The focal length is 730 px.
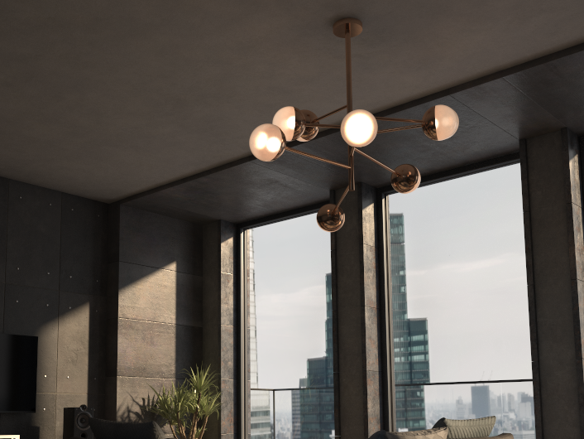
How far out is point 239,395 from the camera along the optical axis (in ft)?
26.2

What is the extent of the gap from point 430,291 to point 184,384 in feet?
9.56

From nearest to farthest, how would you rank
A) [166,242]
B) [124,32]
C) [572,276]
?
[124,32] < [572,276] < [166,242]

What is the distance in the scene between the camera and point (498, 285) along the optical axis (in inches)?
251

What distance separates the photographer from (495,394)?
243 inches

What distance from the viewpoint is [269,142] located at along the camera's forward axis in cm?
377

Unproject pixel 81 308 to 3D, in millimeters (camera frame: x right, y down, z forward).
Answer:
(-2140, 892, 7264)

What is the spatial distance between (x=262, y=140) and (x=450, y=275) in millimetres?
3437

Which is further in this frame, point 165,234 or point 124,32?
point 165,234

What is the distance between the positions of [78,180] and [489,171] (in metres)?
3.81

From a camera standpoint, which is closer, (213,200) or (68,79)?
(68,79)

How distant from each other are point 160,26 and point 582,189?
11.8 feet

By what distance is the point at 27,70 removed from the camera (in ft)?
16.1

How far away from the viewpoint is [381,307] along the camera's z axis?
23.1 feet

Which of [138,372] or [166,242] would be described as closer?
[138,372]

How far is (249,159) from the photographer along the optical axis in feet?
21.5

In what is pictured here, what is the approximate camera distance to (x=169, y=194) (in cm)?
739

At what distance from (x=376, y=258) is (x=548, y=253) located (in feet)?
5.66

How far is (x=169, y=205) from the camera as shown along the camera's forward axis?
25.4 feet

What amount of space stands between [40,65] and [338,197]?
11.0 feet

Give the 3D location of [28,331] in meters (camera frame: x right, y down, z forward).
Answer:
(-2.51, 1.05, 6.75)

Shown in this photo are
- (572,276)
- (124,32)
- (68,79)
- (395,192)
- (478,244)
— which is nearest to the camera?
(124,32)

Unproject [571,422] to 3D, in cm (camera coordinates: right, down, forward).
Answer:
(210, 152, 549)
